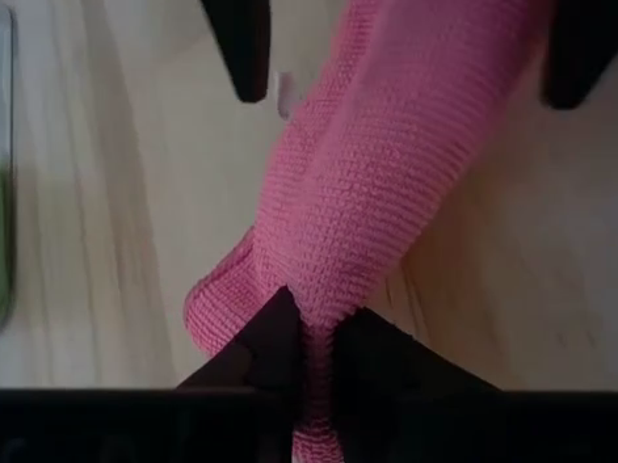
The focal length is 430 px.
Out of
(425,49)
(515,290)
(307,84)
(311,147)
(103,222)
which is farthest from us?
(103,222)

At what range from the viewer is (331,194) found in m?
0.088

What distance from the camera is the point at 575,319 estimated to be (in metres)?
0.124

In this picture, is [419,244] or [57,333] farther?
[57,333]

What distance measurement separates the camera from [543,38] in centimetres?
8.5

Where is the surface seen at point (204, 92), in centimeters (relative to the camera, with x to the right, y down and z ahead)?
(-4.8, -6.4, 19.2)

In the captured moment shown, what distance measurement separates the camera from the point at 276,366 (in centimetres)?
6.4

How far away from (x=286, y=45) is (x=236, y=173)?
2.22 inches

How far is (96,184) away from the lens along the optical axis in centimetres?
21.9

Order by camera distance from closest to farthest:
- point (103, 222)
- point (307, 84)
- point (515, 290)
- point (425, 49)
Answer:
point (425, 49), point (515, 290), point (307, 84), point (103, 222)

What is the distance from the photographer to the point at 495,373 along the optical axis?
0.131m

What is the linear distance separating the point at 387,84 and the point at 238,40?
3.1 cm

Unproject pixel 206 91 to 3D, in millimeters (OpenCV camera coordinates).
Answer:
(-47, -64, 191)

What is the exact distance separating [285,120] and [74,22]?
0.167 metres

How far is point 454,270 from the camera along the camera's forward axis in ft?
0.454

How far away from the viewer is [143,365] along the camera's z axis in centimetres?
19.2

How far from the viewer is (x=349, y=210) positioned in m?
0.086

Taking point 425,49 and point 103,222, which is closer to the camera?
point 425,49

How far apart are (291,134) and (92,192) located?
15.2 centimetres

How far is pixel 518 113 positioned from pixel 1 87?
0.310m

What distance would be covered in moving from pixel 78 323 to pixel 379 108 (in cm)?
20.1

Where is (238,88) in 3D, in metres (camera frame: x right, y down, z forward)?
(-0.014, -0.029, 0.085)

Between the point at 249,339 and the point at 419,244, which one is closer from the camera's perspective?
the point at 249,339
